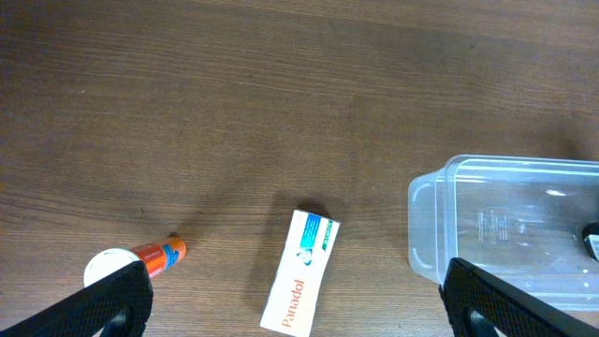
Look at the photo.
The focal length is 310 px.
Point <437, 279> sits 29.5 cm from the camera.
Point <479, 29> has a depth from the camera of 41.2 cm.
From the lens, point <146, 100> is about 34.5 cm away.
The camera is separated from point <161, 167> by 33.5 cm.
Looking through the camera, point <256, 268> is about 33.1 cm away.
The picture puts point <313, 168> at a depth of 35.5 cm.
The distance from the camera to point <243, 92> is 35.9 cm.
